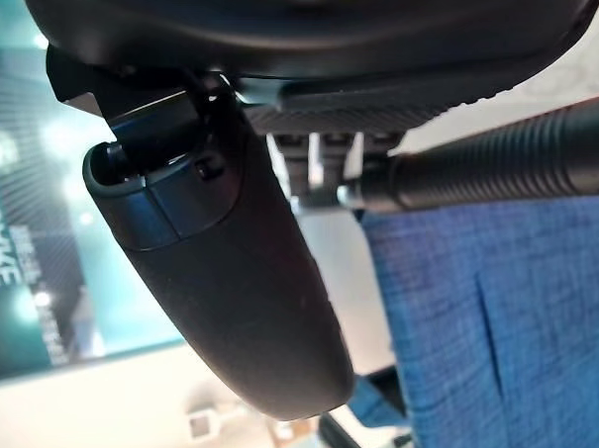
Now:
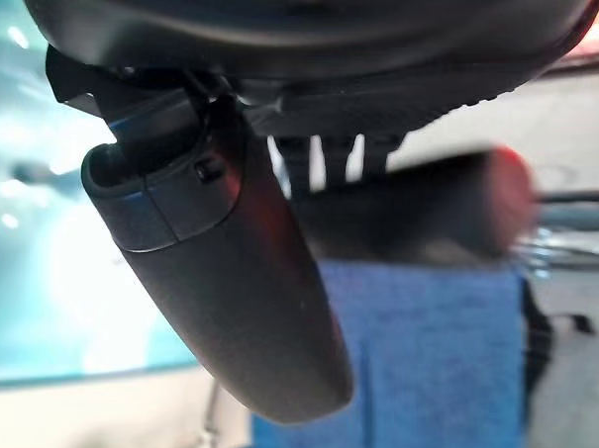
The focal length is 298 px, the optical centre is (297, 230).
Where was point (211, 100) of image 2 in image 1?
on the gripper
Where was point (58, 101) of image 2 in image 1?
on the gripper
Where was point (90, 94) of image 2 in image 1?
on the gripper
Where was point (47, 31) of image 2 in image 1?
on the gripper
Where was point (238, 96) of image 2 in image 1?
on the gripper
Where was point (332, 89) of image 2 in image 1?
on the gripper
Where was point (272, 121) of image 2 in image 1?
on the gripper
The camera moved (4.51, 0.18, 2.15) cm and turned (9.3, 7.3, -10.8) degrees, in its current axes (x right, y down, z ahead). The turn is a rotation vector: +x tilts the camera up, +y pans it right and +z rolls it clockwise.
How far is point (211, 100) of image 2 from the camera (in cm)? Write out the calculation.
Match in image 1: it moves with the camera, so can't triangulate
Depth by eye ≈ 5.9 cm
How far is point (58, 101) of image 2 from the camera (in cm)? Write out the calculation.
Match in image 1: it moves with the camera, so can't triangulate
Depth by eye ≈ 5.4 cm
